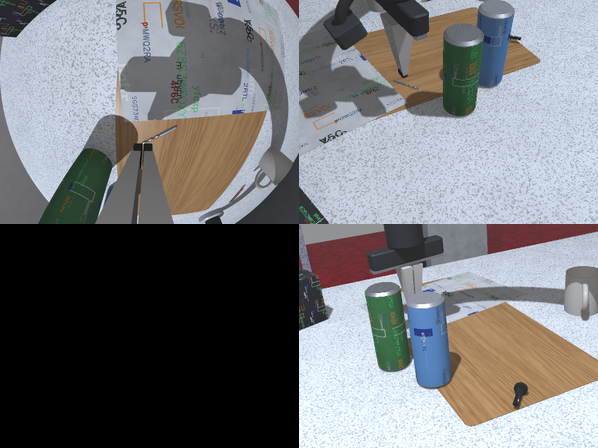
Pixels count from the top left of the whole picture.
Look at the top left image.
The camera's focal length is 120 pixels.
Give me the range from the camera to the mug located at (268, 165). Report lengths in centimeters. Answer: About 14.8cm
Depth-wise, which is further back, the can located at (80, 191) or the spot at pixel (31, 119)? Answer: The spot at pixel (31, 119)
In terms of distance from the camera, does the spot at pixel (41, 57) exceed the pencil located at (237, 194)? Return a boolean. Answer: False
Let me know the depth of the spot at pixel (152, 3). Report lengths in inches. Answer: About 3.6in
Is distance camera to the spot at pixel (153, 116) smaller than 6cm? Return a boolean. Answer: False
